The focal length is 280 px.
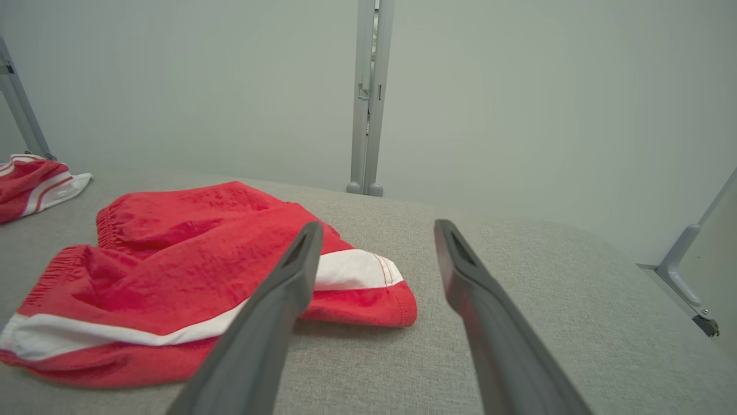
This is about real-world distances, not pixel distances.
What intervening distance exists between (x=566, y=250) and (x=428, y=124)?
1.351 ft

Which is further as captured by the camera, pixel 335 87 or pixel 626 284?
pixel 335 87

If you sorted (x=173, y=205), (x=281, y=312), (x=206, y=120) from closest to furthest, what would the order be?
(x=281, y=312) → (x=173, y=205) → (x=206, y=120)

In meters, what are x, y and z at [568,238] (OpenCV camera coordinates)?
(0.285, 0.046, 0.397)

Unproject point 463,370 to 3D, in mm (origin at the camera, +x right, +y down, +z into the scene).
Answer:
(72, 124, 211)

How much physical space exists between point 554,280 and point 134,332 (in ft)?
1.26

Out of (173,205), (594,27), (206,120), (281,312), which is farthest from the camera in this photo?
(206,120)

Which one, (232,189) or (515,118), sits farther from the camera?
(515,118)

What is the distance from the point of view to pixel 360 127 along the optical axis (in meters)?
0.69

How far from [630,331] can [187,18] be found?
901 millimetres

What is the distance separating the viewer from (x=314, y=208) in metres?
0.39

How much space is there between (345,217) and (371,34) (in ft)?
1.43

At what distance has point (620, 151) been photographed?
66.5 centimetres

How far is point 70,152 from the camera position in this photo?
76.3cm

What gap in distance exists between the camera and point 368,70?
0.63 metres

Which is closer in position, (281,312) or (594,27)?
(281,312)

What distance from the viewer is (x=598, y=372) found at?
0.22m

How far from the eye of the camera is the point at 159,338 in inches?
7.27

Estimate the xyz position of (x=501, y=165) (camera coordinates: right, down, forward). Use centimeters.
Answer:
(33.5, -10.2, 70.3)

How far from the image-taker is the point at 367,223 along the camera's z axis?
36.9 centimetres

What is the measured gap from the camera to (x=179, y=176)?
0.45m

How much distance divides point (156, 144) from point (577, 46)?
1.02 metres

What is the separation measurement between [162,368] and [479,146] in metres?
0.70
